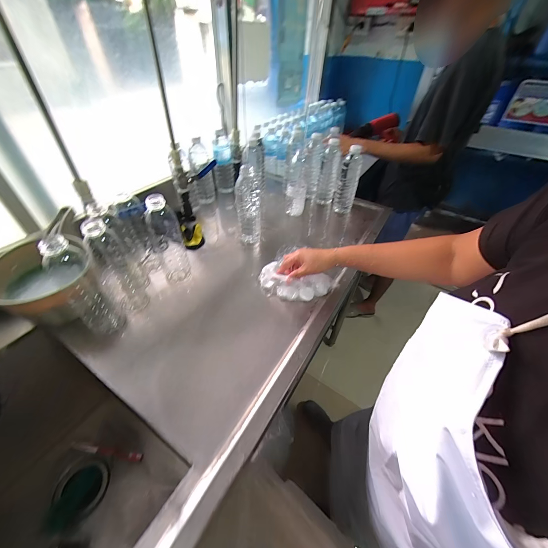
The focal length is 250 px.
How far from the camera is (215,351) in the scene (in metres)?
0.484

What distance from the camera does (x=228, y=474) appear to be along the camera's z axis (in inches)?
13.88

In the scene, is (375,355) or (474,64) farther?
(375,355)

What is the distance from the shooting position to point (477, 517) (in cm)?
16.8

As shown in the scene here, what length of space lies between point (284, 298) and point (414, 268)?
0.269 m

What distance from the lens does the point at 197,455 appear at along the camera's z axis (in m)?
0.373

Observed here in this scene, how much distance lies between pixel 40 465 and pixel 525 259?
105.8 centimetres

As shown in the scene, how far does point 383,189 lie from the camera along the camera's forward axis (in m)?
1.119

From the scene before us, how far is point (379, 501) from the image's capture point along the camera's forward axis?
1.311ft

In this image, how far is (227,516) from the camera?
0.398 meters

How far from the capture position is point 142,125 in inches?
38.43

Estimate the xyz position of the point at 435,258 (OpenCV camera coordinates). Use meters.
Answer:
(0.271, -0.026, 0.424)

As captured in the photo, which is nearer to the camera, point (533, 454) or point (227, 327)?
point (533, 454)

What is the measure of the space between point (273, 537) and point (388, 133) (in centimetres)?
146.2

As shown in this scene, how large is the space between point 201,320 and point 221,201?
1.785ft

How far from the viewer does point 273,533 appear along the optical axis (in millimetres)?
405

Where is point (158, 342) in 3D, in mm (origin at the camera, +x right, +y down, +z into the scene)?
(-228, 135, 500)

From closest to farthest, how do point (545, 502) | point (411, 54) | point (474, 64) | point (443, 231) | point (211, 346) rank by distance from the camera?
point (545, 502)
point (211, 346)
point (474, 64)
point (411, 54)
point (443, 231)

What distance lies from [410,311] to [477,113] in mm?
1119

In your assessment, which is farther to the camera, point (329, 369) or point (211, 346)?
point (329, 369)

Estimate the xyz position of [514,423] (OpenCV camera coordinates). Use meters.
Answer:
(0.167, 0.104, 0.176)

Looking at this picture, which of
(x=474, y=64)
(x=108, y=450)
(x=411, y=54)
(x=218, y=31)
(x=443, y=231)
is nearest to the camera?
(x=108, y=450)

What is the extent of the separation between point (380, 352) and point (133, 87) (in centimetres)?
175.4
